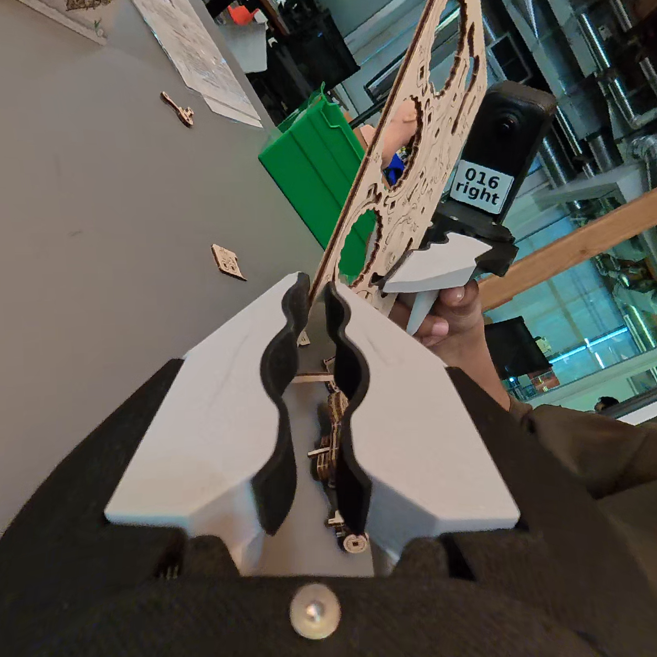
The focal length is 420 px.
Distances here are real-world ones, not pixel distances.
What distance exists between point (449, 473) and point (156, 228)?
0.223 meters

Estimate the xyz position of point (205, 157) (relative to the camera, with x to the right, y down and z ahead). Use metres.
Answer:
(-0.108, -0.148, 0.360)

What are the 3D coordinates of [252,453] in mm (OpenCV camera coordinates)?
(-14, 22, 74)

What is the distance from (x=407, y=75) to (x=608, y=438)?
1.441ft

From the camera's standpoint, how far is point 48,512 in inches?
2.52

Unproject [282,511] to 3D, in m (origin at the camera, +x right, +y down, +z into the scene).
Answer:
(-0.009, 0.034, 0.078)

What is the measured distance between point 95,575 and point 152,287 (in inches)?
6.87

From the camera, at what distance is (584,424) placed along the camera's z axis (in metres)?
0.455

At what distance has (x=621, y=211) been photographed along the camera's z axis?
2599mm

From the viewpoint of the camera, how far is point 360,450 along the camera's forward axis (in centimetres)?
7.6

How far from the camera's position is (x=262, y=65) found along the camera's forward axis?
9.142 ft

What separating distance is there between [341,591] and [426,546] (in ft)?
0.048

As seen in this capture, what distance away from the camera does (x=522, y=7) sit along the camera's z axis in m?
4.369

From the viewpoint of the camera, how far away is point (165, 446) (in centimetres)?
7.5

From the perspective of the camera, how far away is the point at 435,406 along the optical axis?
0.085 metres

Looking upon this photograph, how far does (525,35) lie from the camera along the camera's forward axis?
4.563m
